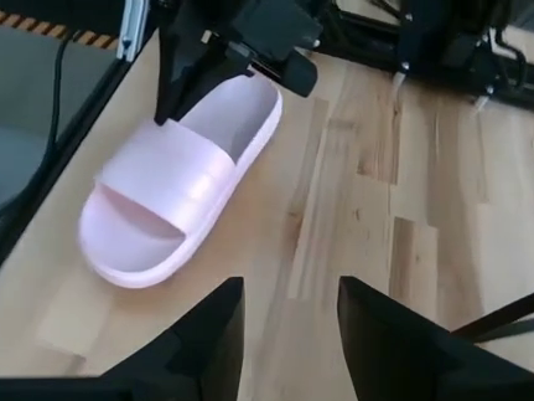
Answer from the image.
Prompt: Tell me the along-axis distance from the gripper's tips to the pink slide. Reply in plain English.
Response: 18.9 centimeters forward.

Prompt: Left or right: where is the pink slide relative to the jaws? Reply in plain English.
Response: That's left.

